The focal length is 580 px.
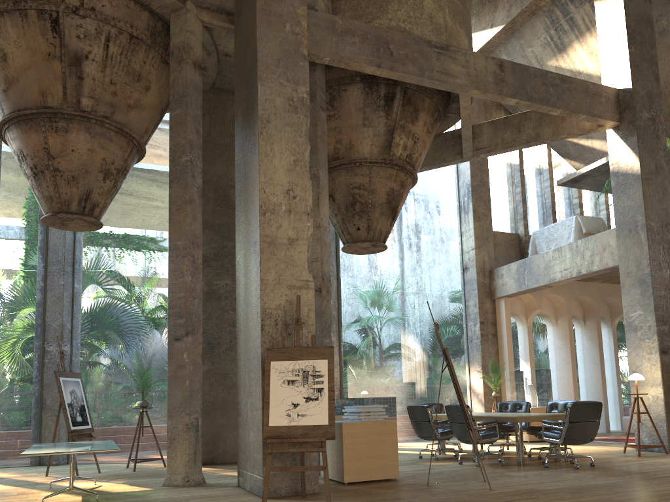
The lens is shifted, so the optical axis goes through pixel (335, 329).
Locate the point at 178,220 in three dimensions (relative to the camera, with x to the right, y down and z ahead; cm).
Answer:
(-203, -140, 746)

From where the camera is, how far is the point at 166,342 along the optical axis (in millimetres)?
41824

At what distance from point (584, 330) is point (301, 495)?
11583 millimetres

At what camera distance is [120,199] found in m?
46.2

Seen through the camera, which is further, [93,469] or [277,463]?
[93,469]

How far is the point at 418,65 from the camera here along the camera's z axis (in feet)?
27.9

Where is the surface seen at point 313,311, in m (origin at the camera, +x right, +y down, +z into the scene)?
(-0.24, -0.19, 6.40)

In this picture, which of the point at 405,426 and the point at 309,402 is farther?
the point at 405,426

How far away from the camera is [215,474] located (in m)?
8.10

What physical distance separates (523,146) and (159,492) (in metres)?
8.89

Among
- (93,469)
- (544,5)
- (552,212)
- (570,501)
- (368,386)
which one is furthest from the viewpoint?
(368,386)

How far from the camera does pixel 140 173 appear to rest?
44.5m

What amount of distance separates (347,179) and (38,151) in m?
4.59

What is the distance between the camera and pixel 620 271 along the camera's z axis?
10.1 m

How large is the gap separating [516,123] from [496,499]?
26.4 ft

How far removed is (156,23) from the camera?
7.95 m

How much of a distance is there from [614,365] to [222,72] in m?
12.2

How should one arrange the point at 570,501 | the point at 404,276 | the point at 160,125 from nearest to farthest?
the point at 570,501, the point at 160,125, the point at 404,276

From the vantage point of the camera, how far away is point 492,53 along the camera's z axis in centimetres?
1411

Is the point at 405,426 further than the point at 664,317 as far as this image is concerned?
Yes

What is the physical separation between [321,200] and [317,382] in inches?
136

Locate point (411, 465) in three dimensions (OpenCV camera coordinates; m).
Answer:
(1.14, 2.03, 8.52)

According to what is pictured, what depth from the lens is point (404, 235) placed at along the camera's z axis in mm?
56336
